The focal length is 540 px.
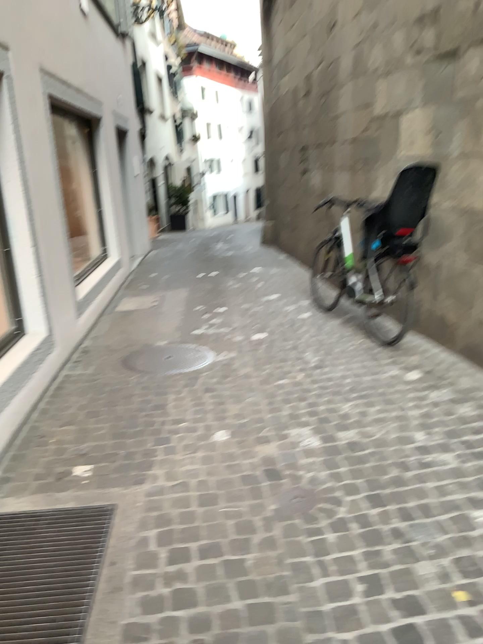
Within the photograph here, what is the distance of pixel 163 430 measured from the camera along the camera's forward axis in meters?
3.07

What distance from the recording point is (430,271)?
391 centimetres

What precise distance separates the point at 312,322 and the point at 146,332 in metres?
1.50

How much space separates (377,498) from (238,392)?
135 centimetres

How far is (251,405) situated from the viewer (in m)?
3.31

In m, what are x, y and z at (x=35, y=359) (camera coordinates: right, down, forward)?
(-1.35, 0.26, 3.49)

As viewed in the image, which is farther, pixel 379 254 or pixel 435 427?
pixel 379 254

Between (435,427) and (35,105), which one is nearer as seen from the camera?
(435,427)

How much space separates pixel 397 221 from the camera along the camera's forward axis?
3.80 meters

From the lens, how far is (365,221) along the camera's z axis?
407 cm

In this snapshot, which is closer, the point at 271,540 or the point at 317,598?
the point at 317,598

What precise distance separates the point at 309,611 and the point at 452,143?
3097 millimetres

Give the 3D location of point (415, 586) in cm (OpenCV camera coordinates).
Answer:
(59, 92, 185)

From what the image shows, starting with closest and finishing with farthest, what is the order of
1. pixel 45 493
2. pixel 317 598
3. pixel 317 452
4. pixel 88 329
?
1. pixel 317 598
2. pixel 45 493
3. pixel 317 452
4. pixel 88 329

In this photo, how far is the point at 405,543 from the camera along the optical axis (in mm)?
2049

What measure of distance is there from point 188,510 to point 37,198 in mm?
2481

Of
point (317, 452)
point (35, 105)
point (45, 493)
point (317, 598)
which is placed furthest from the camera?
point (35, 105)

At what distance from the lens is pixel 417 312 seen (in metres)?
4.02

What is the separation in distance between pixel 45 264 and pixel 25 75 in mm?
1266

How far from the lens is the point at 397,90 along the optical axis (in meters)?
4.43

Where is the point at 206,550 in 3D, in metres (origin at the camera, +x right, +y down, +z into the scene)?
(-0.14, 0.90, 2.10)

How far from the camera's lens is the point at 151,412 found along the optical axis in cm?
329

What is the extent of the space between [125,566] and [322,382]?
1.85 meters
